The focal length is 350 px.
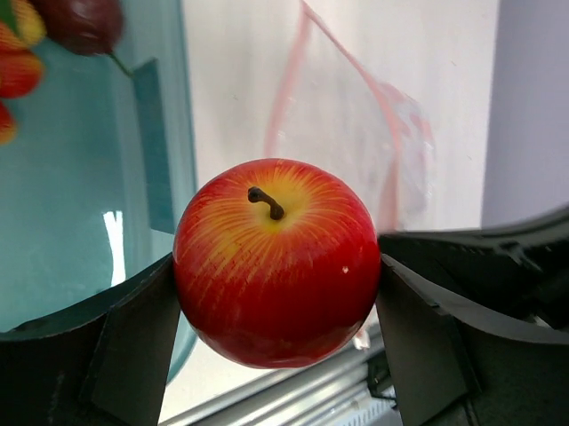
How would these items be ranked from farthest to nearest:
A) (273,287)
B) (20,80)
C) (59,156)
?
(59,156), (20,80), (273,287)

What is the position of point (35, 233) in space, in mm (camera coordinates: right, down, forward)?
(-192, 14, 263)

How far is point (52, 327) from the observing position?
70 mm

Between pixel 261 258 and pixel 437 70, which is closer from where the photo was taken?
pixel 261 258

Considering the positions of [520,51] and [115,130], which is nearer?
[115,130]

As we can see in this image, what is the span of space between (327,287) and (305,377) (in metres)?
0.405

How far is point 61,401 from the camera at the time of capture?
65mm

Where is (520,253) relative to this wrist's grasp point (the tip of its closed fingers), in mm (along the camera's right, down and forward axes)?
(123, 0, 28)

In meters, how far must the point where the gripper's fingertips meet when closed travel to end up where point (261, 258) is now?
0.046

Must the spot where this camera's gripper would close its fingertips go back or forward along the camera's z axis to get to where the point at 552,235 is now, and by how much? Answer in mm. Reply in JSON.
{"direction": "forward", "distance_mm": 21}

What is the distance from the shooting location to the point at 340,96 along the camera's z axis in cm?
42.6

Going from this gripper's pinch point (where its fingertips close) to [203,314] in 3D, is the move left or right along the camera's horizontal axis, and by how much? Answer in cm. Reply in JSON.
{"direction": "left", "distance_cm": 2.4}

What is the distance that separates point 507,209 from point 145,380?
0.798m

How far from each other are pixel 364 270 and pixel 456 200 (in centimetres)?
58.5

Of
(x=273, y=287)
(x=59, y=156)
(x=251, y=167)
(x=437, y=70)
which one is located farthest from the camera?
(x=437, y=70)

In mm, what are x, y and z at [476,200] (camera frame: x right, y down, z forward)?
(371, -31, 668)

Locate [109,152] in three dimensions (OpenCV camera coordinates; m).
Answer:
(-0.145, -0.053, 0.284)

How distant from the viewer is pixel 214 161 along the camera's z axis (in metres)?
0.342

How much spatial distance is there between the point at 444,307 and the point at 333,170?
36.0 centimetres

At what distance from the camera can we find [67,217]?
0.273 m

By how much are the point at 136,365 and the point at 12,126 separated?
0.216m

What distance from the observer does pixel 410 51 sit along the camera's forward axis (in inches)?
19.32

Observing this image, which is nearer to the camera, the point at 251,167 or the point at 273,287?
the point at 273,287

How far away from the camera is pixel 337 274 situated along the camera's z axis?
0.350 feet

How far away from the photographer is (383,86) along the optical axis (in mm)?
469

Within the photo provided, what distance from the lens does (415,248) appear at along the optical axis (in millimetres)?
222

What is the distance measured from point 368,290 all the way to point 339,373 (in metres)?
0.433
